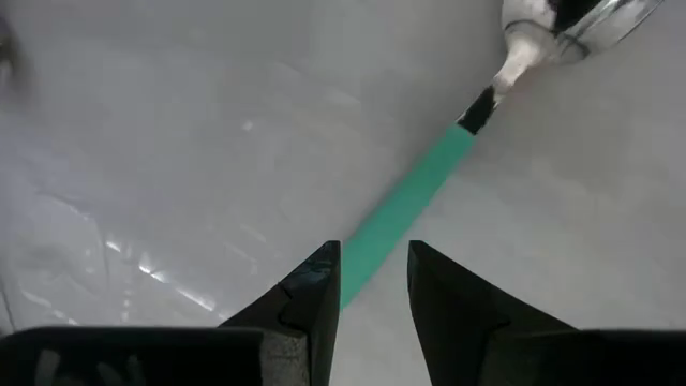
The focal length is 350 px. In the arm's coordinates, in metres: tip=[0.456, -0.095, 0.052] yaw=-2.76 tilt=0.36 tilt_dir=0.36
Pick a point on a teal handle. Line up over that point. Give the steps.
Teal handle: at (368, 247)
Going straight down, the gripper lands at: (405, 210)
Offset right in the image ~ -0.017 m
Offset up in the image ~ -0.021 m
Image right, in the arm's axes = (cos(yaw), sin(yaw)) = (cos(-2.76), sin(-2.76)) = (-0.928, -0.372)
Image up, in the arm's axes = (-sin(yaw), cos(yaw)) = (0.372, -0.928)
Move = offset right * image right + offset up * image up = -0.017 * (-0.928, -0.372) + (-0.021) * (0.372, -0.928) = (0.008, 0.026) m
New position = tip + move = (0.456, -0.095) + (0.008, 0.026) = (0.464, -0.069) m
Distance to move = sqrt(0.008**2 + 0.026**2) = 0.027 m
Lined up before the move (within 0.02 m)? 0.027 >= 0.02, so no
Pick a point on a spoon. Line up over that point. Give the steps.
Spoon: at (558, 31)
Going straight down, the gripper lands at: (405, 210)
Offset right in the image ~ 0.044 m
Offset up in the image ~ 0.066 m
Image right, in the arm's axes = (cos(yaw), sin(yaw)) = (cos(-2.76), sin(-2.76)) = (-0.928, -0.372)
Image up, in the arm's axes = (-sin(yaw), cos(yaw)) = (0.372, -0.928)
Move = offset right * image right + offset up * image up = 0.044 * (-0.928, -0.372) + 0.066 * (0.372, -0.928) = (-0.016, -0.078) m
New position = tip + move = (0.456, -0.095) + (-0.016, -0.078) = (0.440, -0.173) m
Distance to move = sqrt((-0.016)**2 + (-0.078)**2) = 0.080 m
Lined up before the move (within 0.02 m)? 0.080 >= 0.02, so no
